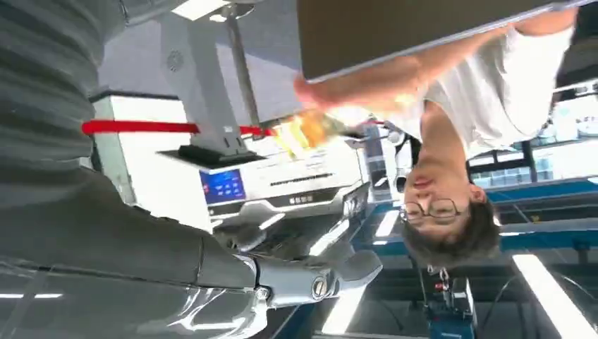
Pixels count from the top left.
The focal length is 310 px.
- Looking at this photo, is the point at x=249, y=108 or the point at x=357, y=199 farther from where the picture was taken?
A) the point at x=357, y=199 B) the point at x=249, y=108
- A)
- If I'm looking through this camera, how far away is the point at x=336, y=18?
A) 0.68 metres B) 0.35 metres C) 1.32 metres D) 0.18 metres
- D)
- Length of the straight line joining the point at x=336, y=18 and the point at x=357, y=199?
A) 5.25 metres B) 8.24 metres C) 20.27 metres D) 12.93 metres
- A)
